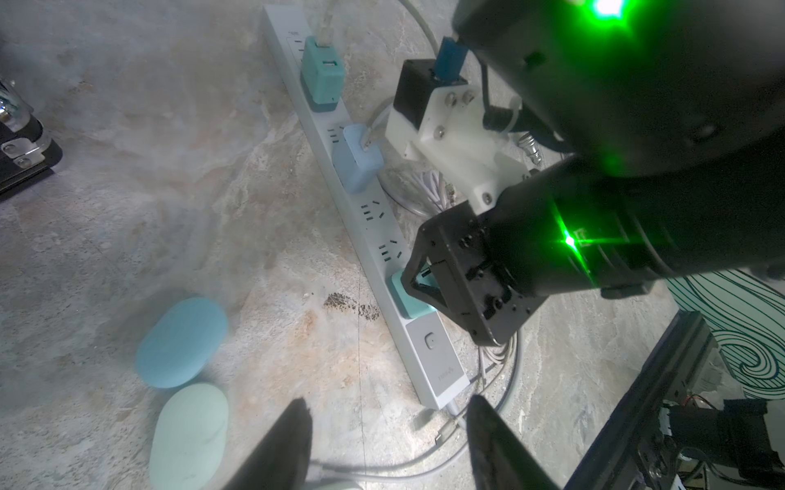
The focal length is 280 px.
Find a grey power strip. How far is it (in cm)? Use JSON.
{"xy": [431, 363], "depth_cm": 25.5}
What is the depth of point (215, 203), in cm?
24.9
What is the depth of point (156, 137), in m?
0.247
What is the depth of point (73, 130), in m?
0.224
